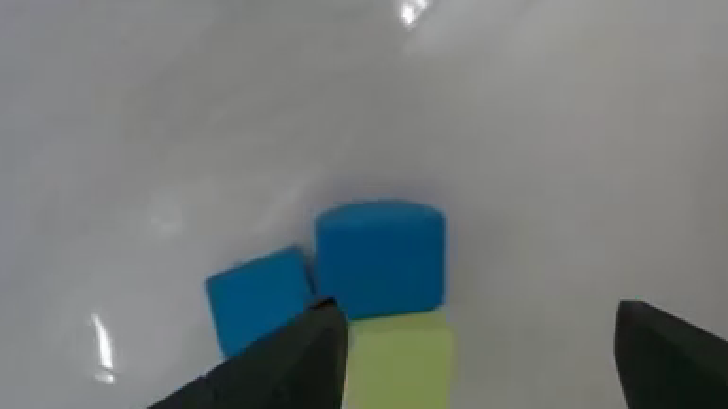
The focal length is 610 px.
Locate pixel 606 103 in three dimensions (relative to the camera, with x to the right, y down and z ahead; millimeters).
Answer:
(79, -33, 194)

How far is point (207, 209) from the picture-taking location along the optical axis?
0.189m

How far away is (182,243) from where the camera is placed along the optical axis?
0.627 feet

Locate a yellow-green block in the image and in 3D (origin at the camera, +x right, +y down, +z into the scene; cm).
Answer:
[399, 368], at (1.1, 4.8, 17.8)

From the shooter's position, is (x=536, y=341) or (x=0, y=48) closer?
(x=0, y=48)

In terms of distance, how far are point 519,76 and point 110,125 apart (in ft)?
0.394

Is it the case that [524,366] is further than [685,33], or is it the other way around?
[524,366]

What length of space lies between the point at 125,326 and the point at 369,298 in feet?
0.257

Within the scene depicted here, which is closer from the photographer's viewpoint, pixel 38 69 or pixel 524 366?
pixel 38 69

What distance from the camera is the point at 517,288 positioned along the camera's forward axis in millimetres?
211

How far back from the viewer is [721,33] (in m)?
0.191

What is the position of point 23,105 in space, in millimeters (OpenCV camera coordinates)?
(-91, -27, 175)

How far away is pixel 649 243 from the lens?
0.695ft

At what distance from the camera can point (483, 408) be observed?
224 millimetres

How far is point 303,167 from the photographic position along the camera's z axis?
0.189 m

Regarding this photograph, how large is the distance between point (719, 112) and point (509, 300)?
9.7 cm

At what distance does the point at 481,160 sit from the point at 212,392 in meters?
0.139

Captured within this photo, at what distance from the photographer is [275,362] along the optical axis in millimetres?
81
